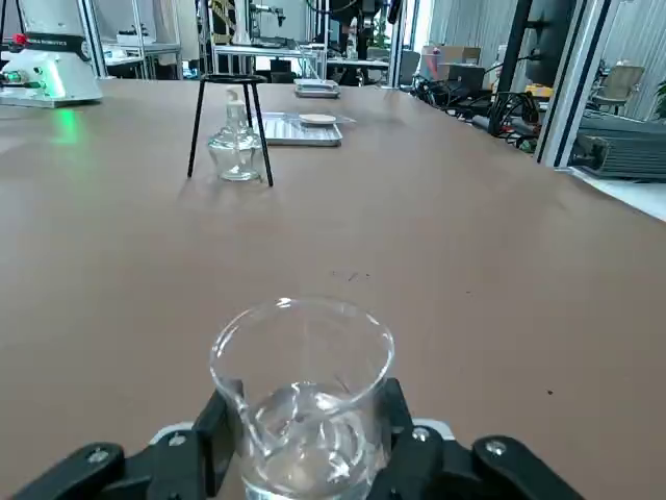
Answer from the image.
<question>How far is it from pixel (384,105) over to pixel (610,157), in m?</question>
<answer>0.71 metres.</answer>
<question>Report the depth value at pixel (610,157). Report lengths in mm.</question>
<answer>659 millimetres.</answer>
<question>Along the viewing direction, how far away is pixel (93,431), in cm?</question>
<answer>19 centimetres.</answer>
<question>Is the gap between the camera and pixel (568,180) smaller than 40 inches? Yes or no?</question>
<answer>Yes.</answer>
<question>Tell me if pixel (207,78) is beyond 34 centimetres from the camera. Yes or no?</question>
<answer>Yes.</answer>
